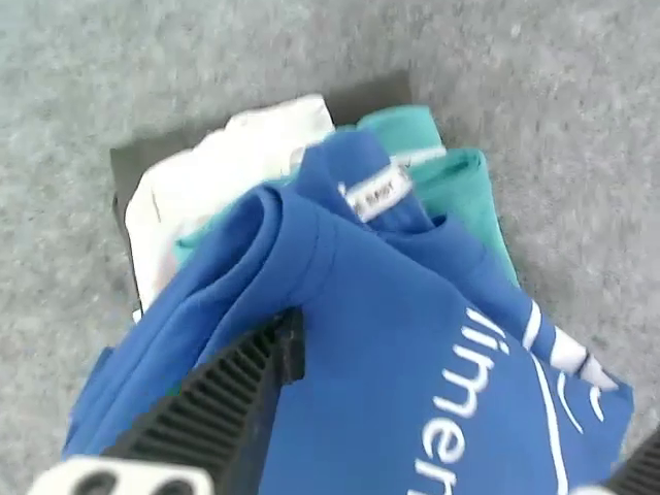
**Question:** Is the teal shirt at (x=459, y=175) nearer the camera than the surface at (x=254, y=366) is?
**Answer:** No

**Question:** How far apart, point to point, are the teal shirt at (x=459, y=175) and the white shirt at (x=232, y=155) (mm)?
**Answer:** 101

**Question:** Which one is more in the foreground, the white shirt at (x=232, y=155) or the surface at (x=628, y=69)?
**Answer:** white shirt at (x=232, y=155)

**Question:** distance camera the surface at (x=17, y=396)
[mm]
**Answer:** 237

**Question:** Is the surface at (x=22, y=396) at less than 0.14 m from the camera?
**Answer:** No

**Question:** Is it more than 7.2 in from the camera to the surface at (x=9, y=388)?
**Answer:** Yes

